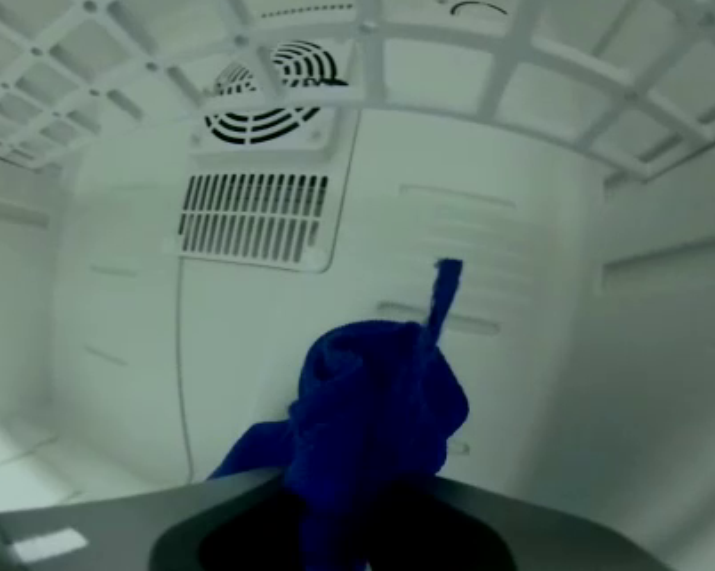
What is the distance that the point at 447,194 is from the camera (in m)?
0.128

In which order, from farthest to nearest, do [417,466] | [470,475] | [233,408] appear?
[233,408] → [470,475] → [417,466]

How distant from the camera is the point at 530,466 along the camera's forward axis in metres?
0.102

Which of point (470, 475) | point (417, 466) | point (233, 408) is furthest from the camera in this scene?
point (233, 408)

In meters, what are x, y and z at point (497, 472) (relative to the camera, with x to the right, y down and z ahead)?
(0.070, 0.087, 0.104)

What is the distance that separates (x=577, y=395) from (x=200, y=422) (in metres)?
0.204

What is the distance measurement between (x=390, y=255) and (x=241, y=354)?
9.2 centimetres

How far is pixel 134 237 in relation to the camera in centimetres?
14.7

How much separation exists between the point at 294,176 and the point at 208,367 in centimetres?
11.4

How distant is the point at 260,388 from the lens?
0.127 m

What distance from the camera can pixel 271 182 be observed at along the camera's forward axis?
0.141m

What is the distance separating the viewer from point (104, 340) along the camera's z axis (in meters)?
0.140

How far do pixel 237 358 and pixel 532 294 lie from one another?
15.1 cm

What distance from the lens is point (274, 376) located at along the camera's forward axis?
12.7 centimetres

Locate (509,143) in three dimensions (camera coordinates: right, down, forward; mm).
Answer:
(78, -75, 125)

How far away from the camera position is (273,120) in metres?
0.130

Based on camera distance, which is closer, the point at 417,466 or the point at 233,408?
the point at 417,466

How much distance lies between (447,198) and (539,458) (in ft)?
0.444

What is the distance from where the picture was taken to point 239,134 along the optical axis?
0.132m

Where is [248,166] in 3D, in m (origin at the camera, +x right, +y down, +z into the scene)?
(-0.061, -0.069, 0.143)

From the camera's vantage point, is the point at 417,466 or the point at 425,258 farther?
the point at 425,258

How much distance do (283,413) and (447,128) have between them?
16.8cm

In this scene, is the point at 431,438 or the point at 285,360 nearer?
the point at 431,438
